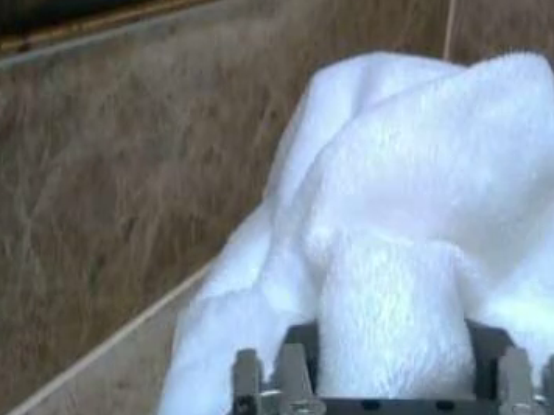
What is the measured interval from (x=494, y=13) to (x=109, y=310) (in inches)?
15.01

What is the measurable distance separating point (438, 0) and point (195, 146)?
0.931ft

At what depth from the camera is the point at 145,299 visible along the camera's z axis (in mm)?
300

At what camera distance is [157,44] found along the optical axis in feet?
0.841

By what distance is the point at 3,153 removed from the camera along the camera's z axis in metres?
0.219

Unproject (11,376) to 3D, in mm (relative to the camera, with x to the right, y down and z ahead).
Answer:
(-115, 56, 249)

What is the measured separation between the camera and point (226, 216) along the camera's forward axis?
12.75 inches

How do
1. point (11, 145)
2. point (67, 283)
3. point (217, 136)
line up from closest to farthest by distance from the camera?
point (11, 145), point (67, 283), point (217, 136)

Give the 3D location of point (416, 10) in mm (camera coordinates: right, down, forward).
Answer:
(123, -132, 430)

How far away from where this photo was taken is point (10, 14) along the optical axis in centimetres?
20.7

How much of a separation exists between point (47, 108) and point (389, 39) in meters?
0.273

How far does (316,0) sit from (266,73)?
2.11 inches

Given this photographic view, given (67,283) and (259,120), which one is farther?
(259,120)

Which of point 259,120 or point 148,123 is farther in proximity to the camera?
point 259,120

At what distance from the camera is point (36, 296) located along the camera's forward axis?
249mm

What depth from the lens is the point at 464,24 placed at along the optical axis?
0.474 meters

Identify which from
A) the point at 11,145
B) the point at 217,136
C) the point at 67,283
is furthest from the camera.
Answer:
the point at 217,136

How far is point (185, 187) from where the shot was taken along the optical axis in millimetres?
293

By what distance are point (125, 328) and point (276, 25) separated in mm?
155

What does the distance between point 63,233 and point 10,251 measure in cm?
2.2

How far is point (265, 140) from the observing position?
13.00 inches

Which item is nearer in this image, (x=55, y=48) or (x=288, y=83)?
(x=55, y=48)

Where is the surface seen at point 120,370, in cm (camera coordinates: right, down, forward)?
(-7.8, 6.2, 27.9)
